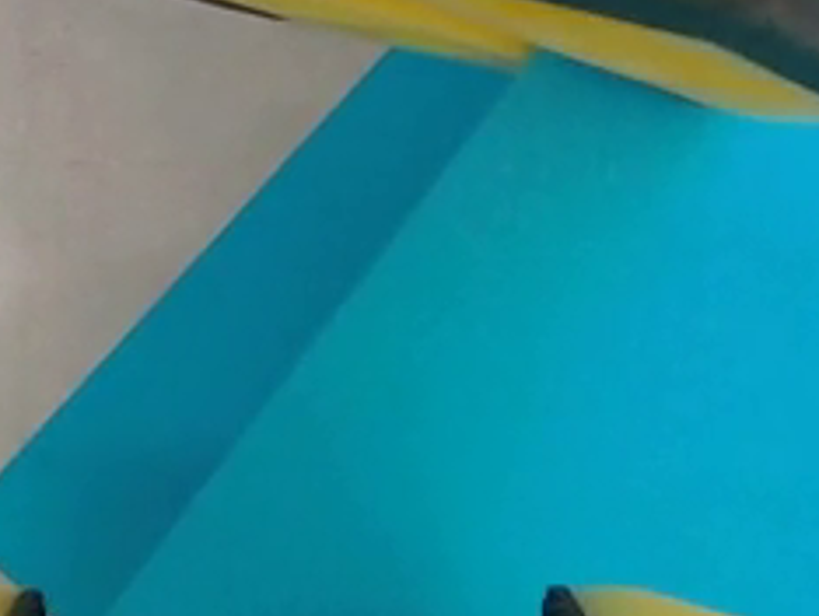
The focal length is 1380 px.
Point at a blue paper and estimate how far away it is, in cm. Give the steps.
Position in the image: (92, 495)
Endpoints: (189, 268), (292, 358)
Size in pixels = √((292 - 189)² + (358 - 268)²) = 137 px
Physical size ≈ 1.3 cm
Depth = focal length · physical size / size in pixels = 1380 · 1.3 / 137 = 13.1 cm
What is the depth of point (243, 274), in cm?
12.8
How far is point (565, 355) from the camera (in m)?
0.13
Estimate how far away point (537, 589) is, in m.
0.12
